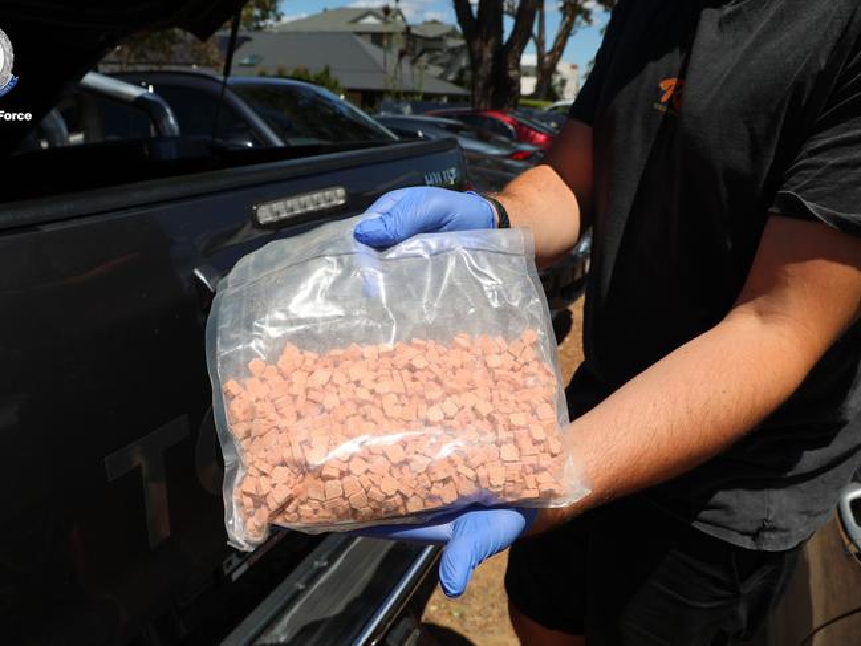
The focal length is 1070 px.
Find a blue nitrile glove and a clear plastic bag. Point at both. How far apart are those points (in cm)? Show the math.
Blue nitrile glove: pixel (462, 539), depth ≈ 84.0 cm
Clear plastic bag: pixel (385, 381), depth ≈ 86.6 cm
Difference in the image plane ≈ 13.7 cm
Depth difference = 86.6 - 84.0 = 2.6 cm
Total distance = √(difference in the image plane² + depth difference²) = √(13.7² + 2.6²) = 13.9 cm
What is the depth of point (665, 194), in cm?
94.0
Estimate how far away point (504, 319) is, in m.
0.903
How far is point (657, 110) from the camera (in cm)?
95.3
